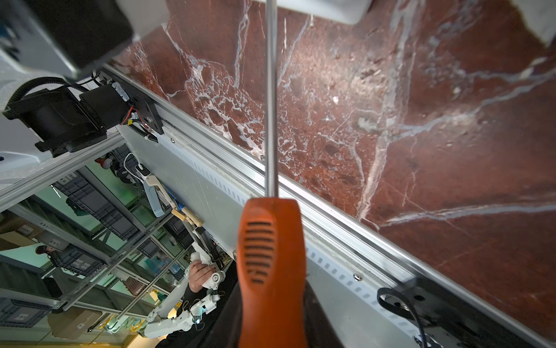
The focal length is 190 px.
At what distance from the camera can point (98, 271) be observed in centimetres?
225.7

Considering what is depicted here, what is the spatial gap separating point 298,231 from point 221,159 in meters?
0.245

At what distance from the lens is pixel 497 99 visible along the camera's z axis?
0.084m

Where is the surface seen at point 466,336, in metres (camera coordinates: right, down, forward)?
(0.176, 0.135, 0.175)

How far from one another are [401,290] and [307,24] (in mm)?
232

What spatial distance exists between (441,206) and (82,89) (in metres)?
0.578

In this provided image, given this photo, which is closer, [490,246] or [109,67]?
[490,246]

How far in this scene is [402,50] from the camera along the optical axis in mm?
93

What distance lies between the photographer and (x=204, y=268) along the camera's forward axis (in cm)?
75.6

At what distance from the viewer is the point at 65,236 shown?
6.113 feet

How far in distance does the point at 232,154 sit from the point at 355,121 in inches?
6.78

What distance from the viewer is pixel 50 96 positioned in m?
0.288

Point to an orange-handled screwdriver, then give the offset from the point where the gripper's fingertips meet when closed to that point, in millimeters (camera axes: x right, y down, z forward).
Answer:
(271, 255), offset (1, -27, -34)

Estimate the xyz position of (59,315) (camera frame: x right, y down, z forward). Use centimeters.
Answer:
(-245.1, 151.9, 225.8)

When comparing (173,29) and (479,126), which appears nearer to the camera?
(479,126)

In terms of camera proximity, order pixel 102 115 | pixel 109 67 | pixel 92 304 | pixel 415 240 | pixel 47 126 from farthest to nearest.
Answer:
pixel 92 304 → pixel 109 67 → pixel 102 115 → pixel 47 126 → pixel 415 240

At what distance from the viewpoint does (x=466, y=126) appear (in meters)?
0.095

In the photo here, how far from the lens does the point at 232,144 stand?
24.6 centimetres
